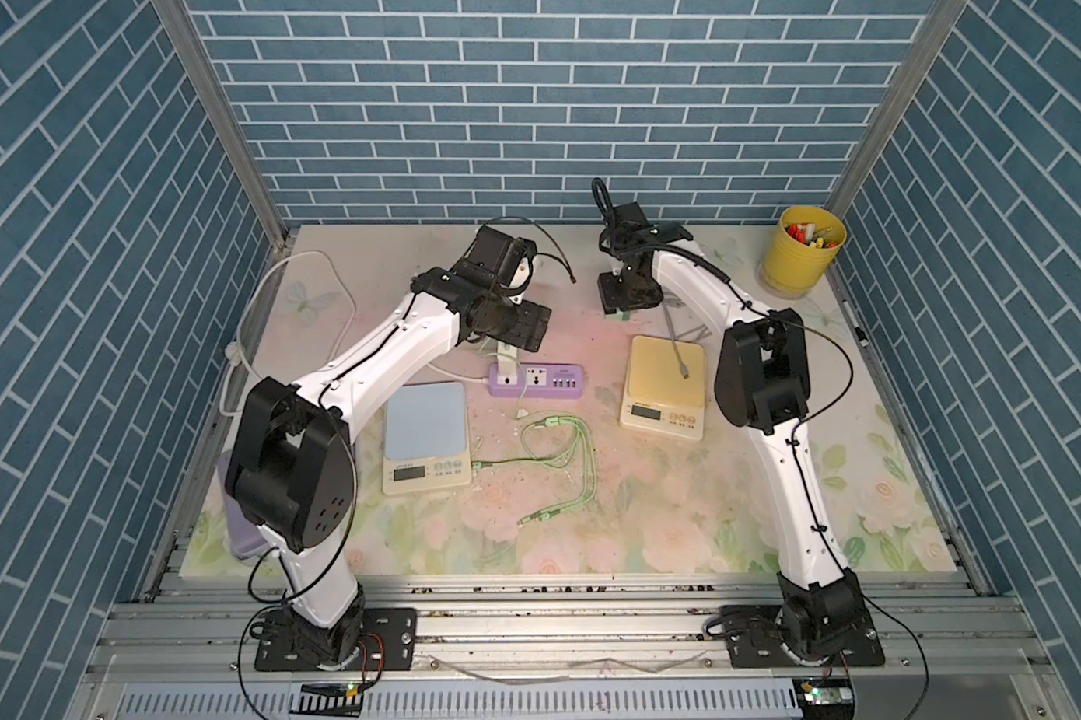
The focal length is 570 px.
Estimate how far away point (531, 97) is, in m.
1.029
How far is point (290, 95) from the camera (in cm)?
101.5
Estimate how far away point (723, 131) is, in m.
1.083
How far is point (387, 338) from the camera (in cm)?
55.2
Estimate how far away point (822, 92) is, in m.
1.027
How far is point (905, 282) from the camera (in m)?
1.009
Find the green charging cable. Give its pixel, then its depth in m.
(579, 431), 0.932 m
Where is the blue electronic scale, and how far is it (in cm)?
(424, 450), 89.5 cm
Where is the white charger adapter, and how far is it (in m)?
(506, 353), 0.940 m
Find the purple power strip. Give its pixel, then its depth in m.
(534, 379), 0.973 m
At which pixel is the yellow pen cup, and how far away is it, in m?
(803, 247), 1.019 m
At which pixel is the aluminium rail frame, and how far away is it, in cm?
(496, 657), 74.3 cm
